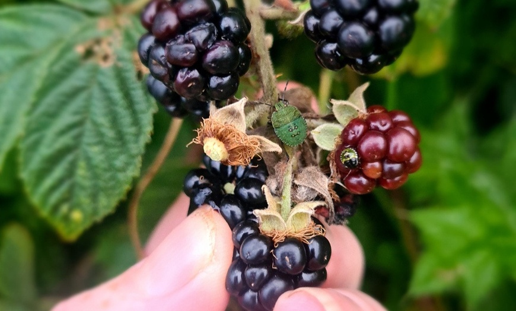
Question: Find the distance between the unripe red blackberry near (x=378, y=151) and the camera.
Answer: 0.11m

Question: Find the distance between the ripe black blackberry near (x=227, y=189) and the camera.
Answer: 0.12m

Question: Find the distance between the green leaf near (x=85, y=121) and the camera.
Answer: 0.14m

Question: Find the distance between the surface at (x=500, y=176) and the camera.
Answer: 0.17m

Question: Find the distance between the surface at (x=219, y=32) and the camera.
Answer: 0.11m

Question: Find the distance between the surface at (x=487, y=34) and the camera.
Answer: 0.18m

